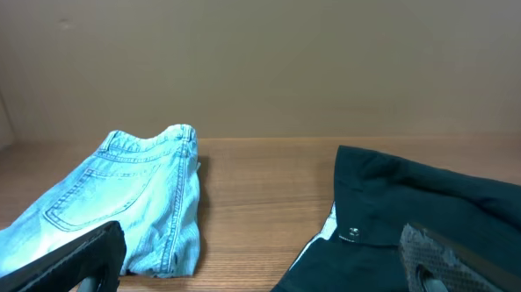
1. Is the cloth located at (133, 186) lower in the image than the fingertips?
no
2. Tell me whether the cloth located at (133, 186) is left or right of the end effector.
left
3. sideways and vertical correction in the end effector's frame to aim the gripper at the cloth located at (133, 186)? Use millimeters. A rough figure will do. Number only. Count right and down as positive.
(-194, 180)
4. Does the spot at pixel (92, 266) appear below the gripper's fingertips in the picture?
yes
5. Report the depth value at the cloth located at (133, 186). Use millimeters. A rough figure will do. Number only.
418
